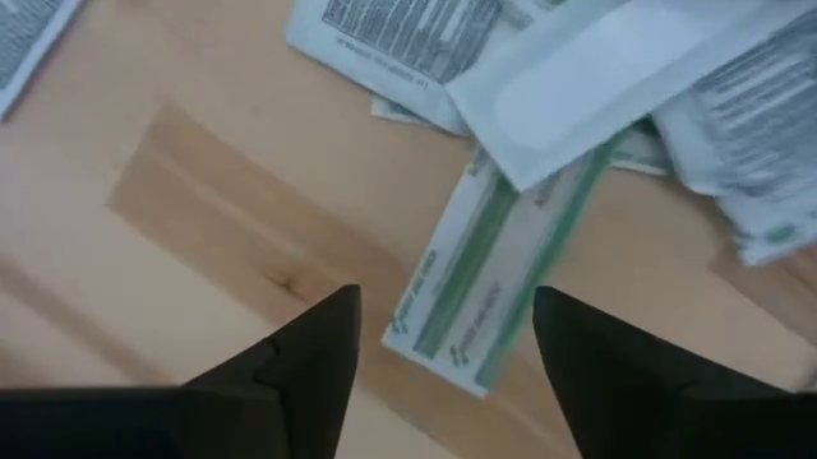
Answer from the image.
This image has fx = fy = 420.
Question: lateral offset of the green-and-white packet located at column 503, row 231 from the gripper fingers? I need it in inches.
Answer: 0.6 in to the right

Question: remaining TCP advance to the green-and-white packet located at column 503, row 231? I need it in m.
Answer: 0.014 m

